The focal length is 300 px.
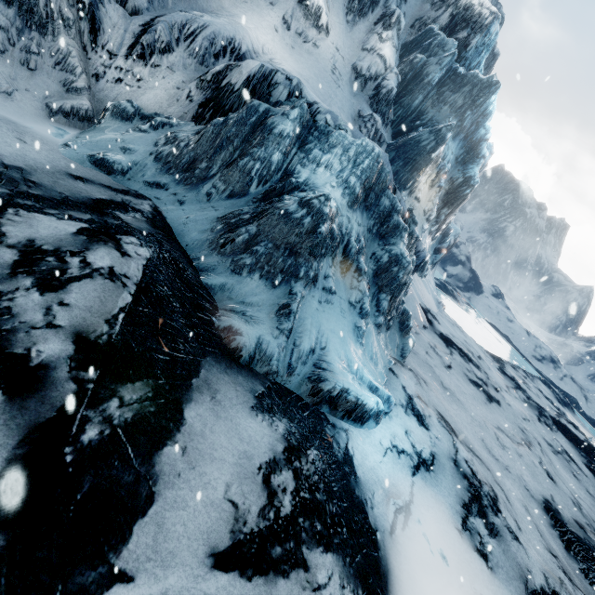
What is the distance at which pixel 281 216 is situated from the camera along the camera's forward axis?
781cm

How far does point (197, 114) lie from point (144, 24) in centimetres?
342

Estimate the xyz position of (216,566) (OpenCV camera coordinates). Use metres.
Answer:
(-0.96, 3.18, 3.52)

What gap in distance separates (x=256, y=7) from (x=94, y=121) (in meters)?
11.6

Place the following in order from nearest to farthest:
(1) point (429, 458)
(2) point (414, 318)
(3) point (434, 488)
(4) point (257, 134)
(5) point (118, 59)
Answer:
(3) point (434, 488) < (1) point (429, 458) < (4) point (257, 134) < (5) point (118, 59) < (2) point (414, 318)

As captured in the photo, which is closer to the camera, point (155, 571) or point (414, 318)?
point (155, 571)

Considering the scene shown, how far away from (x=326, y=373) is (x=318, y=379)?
0.26 m

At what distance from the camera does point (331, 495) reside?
4.88 m

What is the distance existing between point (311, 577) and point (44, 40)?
45.9 ft

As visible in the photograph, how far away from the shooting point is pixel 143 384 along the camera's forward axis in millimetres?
4219

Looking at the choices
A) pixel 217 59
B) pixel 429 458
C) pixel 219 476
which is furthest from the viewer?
pixel 217 59

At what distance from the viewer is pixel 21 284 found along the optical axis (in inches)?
160

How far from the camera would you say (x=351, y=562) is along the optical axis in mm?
4551

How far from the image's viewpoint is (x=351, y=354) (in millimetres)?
8430

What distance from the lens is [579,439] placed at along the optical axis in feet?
62.6

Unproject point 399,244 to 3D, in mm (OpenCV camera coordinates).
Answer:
(3788, -1955, 11070)

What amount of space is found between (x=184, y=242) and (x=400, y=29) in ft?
79.6

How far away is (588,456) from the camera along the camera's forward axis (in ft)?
59.6

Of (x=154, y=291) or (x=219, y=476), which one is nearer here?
(x=219, y=476)

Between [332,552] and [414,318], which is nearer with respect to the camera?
[332,552]

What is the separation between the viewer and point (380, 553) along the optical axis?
5.37 m

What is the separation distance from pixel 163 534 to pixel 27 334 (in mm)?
2940

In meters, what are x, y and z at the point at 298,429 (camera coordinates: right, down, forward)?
(0.03, 2.44, 5.51)
